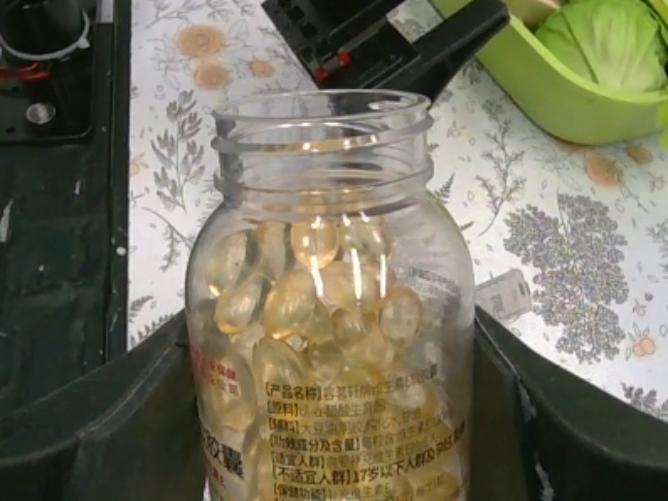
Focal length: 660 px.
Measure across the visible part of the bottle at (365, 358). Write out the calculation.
Physical span ~ 4.6 cm
Opposite edges: (192, 358), (470, 358)
Span in the image = 470 - 192 = 278 px
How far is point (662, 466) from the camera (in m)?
0.053
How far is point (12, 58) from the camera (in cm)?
48.7
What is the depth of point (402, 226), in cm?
10.2
